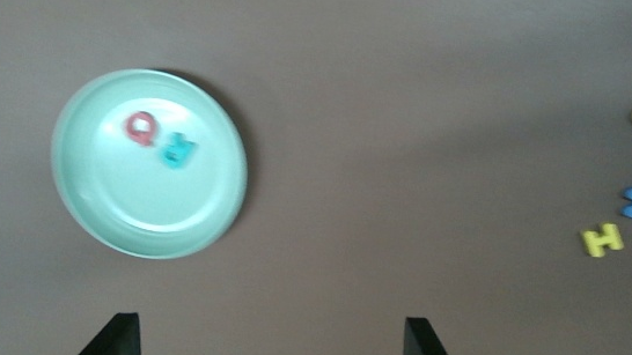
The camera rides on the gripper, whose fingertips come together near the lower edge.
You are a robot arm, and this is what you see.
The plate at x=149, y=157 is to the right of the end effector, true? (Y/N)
N
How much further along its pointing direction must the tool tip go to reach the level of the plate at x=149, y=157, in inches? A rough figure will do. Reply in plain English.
The forward distance from the fingertips along the tool axis to the plate at x=149, y=157 is 13 inches.
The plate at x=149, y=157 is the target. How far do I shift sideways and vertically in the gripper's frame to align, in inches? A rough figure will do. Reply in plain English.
The alignment correction needed for the plate at x=149, y=157 in gripper coordinates is 6 inches left and 2 inches up.
